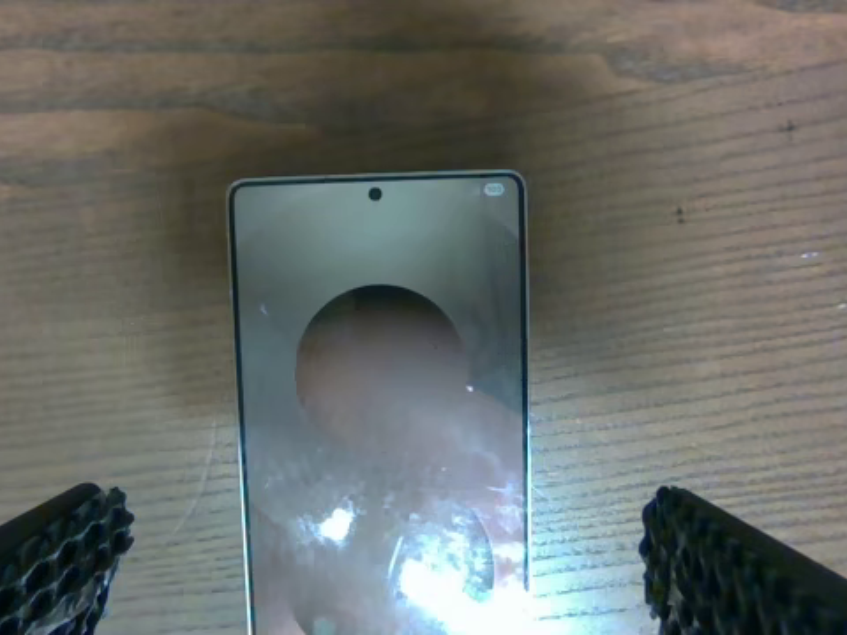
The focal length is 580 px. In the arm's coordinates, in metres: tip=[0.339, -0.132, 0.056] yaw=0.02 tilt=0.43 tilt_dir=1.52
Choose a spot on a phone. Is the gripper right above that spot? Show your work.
Phone: at (378, 256)
Going straight down, the gripper lands at: (375, 444)
Offset right in the picture ~ 0.000 m
Offset up in the picture ~ 0.048 m
Picture right, in the arm's axes = (cos(yaw), sin(yaw)) = (cos(0.02), sin(0.02)) = (1.000, 0.020)
Picture up, in the arm's axes = (-sin(yaw), cos(yaw)) = (-0.020, 1.000)
Move = offset right * picture right + offset up * picture up = 0.000 * (1.000, 0.020) + 0.048 * (-0.020, 1.000) = (-0.001, 0.048) m
New position = tip + move = (0.339, -0.132) + (-0.001, 0.048) = (0.338, -0.084) m
Length of the move = sqrt((-0.001)**2 + 0.048**2) = 0.048 m
Lined up (within 0.02 m)? 0.048 >= 0.02, so no
